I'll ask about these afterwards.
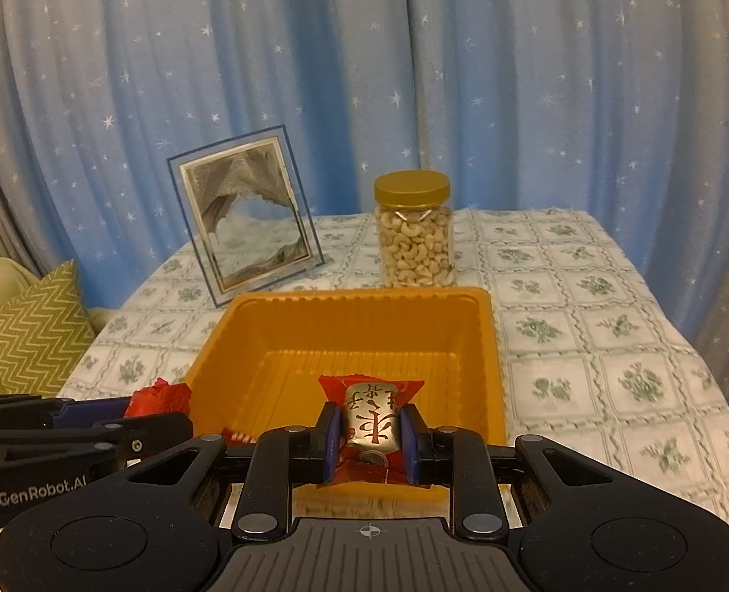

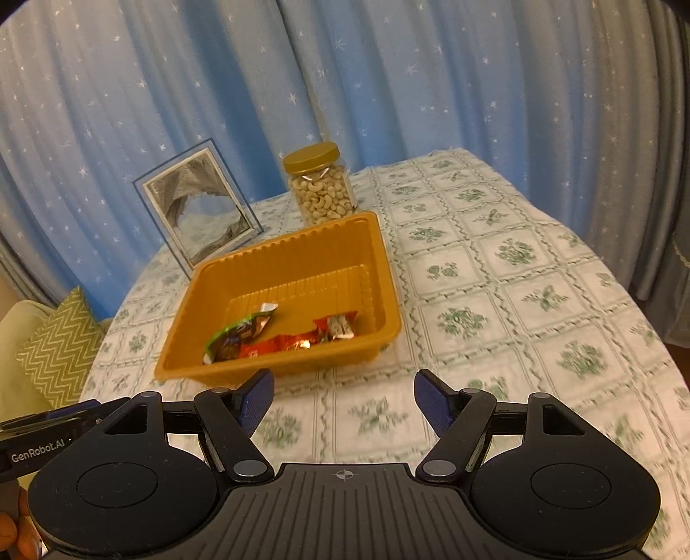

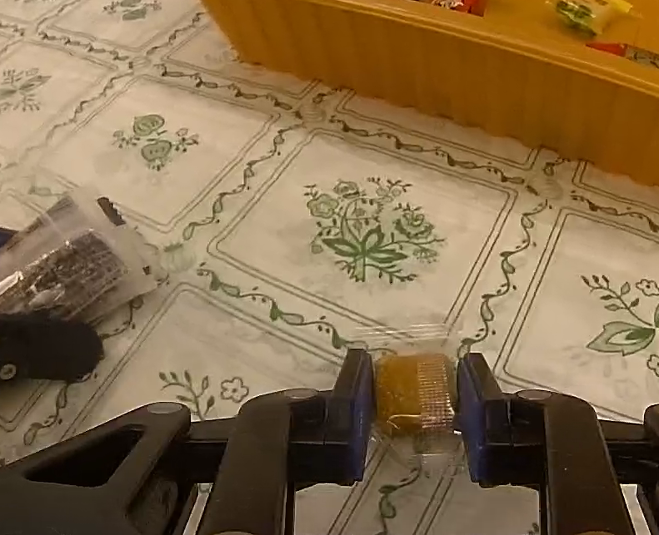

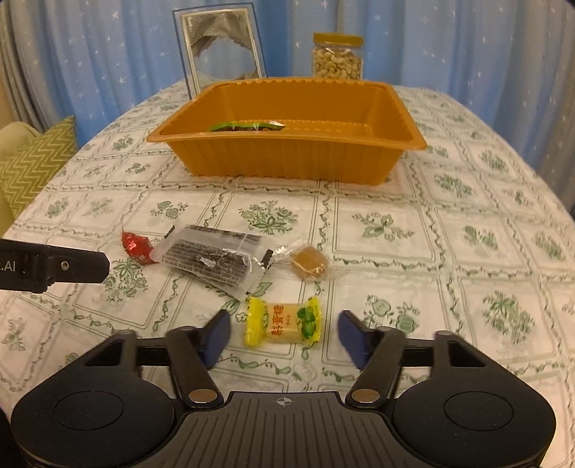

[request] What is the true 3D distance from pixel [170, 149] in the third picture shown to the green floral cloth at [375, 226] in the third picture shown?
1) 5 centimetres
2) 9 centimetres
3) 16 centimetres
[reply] 2
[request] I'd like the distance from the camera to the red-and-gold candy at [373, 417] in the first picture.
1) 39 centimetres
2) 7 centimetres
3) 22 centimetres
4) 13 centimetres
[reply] 4
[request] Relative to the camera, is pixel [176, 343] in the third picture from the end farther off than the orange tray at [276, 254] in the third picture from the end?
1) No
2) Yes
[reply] 1
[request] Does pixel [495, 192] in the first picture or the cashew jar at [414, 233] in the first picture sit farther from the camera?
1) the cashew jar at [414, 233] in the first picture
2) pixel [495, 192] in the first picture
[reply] 2
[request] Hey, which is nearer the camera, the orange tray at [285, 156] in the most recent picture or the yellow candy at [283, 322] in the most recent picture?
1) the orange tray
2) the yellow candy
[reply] 2
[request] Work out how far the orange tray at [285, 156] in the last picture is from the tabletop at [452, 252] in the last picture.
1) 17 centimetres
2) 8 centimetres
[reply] 1
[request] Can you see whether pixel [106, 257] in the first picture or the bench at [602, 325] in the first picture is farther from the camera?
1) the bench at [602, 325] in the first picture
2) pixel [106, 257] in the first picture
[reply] 2
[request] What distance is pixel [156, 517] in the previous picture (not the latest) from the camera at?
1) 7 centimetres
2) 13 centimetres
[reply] 1
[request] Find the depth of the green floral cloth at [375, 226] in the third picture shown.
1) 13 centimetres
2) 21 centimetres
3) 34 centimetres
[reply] 2
